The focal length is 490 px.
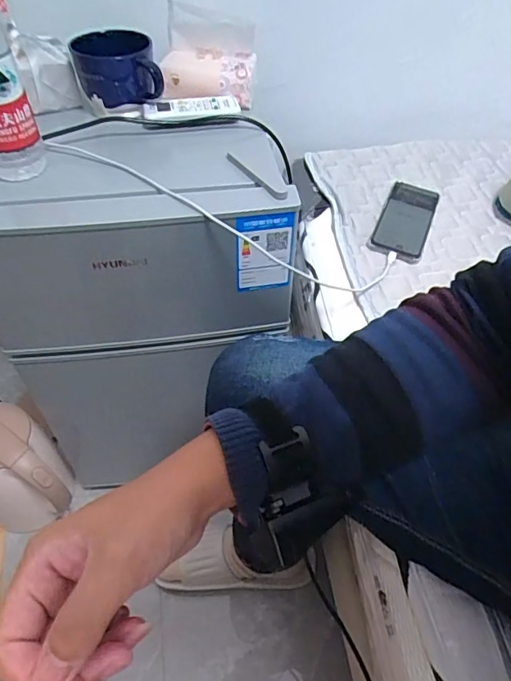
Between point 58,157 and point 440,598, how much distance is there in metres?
0.641

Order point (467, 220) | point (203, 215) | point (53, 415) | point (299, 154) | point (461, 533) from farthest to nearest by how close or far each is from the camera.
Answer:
1. point (299, 154)
2. point (53, 415)
3. point (467, 220)
4. point (203, 215)
5. point (461, 533)

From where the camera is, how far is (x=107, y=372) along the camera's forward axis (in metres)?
0.834

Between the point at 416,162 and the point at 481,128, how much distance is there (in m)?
0.294

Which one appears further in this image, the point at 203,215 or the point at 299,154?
the point at 299,154

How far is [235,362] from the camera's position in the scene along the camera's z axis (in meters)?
0.465

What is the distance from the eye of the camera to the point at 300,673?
78.6 cm

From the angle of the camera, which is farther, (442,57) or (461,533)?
(442,57)

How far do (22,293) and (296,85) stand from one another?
638 mm

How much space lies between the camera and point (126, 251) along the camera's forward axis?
0.547 metres

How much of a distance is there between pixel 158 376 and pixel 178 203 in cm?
41.1

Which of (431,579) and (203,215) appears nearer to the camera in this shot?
(431,579)

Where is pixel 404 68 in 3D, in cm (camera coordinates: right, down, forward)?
(30.8, -56.1, 100.7)

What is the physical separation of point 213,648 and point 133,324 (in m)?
0.568

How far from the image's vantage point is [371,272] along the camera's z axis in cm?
68.5

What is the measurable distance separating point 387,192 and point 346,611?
0.632m

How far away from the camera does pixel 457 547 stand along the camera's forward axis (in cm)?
39.9

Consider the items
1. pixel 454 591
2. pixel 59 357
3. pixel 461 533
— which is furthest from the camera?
pixel 59 357

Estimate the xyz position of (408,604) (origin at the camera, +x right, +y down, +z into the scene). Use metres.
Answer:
(0.141, 0.243, 0.450)

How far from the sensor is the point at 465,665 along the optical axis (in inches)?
15.99

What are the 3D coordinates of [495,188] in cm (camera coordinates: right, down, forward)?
(41.1, -26.0, 83.6)

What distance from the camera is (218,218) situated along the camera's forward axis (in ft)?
1.735

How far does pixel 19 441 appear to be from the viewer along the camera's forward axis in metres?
0.791
